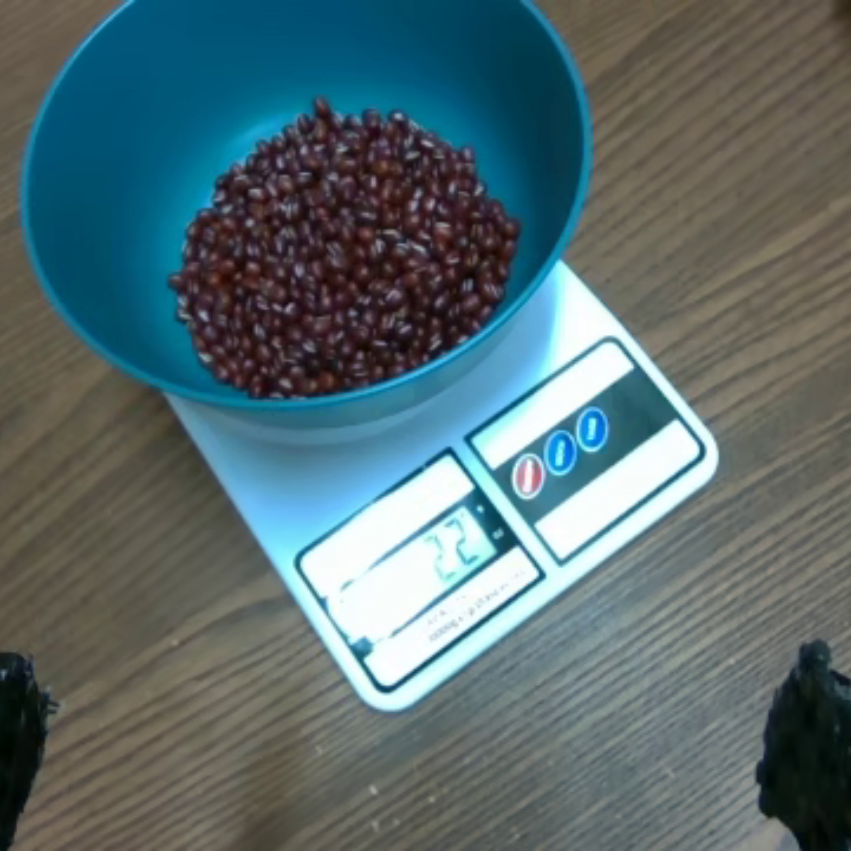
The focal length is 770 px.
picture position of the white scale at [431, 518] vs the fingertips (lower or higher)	Higher.
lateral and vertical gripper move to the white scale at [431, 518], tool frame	0.01 m to the right, 0.07 m down.
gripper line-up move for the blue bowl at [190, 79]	0.08 m to the left, 0.06 m up.
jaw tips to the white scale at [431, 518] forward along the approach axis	0.15 m.
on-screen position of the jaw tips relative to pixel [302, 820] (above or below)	Above.
